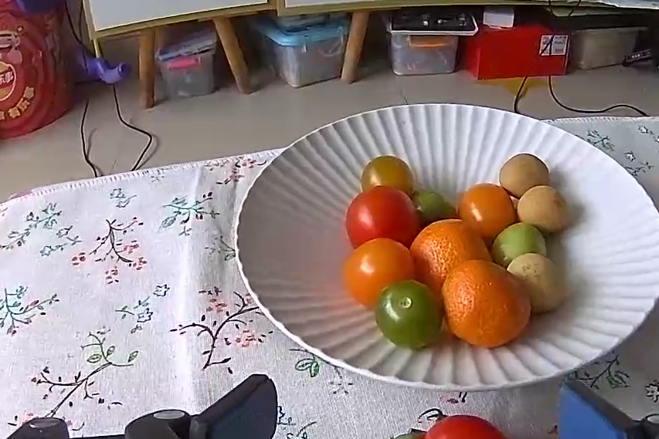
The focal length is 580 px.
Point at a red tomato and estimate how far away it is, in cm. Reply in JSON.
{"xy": [376, 213], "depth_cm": 26.4}
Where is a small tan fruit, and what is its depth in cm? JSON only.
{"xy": [521, 171], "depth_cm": 29.6}
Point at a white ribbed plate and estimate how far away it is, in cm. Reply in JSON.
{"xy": [294, 248], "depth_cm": 26.9}
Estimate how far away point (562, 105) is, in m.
1.145
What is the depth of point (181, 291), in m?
0.279
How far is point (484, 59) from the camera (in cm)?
118.5
